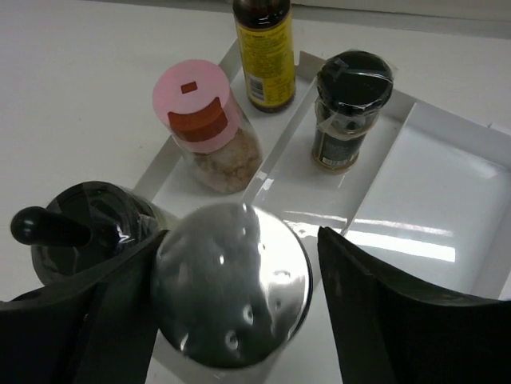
The jar at x=194, y=102: still ahead of the fingertips after they advance 3 centimetres in the direction they face? Yes or no? -> Yes.
Along the approach direction, how far is the small dark bottle at x=263, y=20 past the fingertips? I need it in centimeters. Just the number. -> 12.2
how much do we shift the wrist sideways to center the fingers on the jar at x=194, y=102
I need it in centimeters. -> left by 3.0
Check whether the end effector's approach axis comes within 2.1 centimetres of the small dark bottle at x=263, y=20. Yes or no? -> No.
